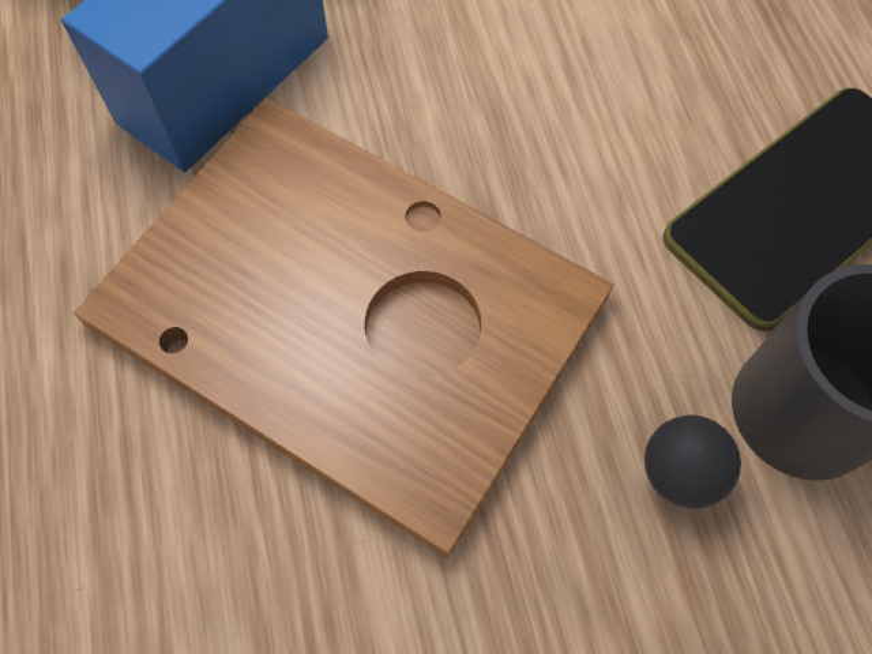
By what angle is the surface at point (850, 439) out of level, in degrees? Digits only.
90
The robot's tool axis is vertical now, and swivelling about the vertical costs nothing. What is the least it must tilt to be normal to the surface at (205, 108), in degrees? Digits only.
90
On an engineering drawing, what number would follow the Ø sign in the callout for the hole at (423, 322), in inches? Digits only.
2
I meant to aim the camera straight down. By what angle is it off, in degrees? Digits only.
24
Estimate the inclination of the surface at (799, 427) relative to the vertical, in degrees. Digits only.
0
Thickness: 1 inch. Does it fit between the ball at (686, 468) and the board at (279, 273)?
Yes
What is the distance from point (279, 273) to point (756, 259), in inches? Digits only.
9
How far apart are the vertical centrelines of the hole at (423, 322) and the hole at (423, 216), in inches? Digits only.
2
